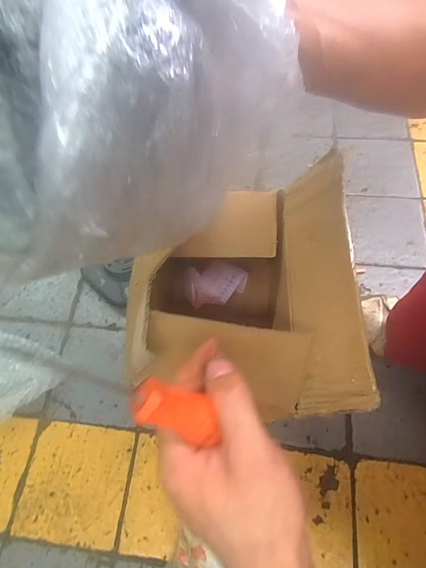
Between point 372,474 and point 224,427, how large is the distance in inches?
15.41

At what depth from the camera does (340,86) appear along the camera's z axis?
0.900ft

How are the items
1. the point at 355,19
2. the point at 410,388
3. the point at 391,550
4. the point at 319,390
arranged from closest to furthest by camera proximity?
the point at 355,19
the point at 319,390
the point at 391,550
the point at 410,388

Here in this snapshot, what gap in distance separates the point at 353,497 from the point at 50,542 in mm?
407

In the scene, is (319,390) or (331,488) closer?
(319,390)

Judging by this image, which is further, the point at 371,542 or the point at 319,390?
the point at 371,542

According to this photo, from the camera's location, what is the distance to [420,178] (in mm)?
682

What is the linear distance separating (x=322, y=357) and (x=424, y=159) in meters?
0.598

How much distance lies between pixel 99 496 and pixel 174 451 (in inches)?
14.23

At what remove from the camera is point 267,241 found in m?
0.437

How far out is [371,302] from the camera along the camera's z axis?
1.754 feet

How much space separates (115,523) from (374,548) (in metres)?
0.336

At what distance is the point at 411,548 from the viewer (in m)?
0.425

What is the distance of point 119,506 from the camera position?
470 millimetres

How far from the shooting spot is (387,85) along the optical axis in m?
0.279

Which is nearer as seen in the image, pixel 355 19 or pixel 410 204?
pixel 355 19

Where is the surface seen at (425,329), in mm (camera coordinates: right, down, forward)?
(240, 52, 386)

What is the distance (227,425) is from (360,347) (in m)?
0.159

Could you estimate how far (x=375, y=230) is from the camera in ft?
2.074

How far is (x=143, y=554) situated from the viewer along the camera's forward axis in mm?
440

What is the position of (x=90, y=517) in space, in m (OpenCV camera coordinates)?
(-0.167, 0.319, 0.466)

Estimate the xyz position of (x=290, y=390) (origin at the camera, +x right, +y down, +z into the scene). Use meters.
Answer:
(0.077, 0.106, 0.340)

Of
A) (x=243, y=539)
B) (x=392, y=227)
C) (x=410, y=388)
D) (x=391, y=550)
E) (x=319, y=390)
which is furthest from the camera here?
(x=392, y=227)
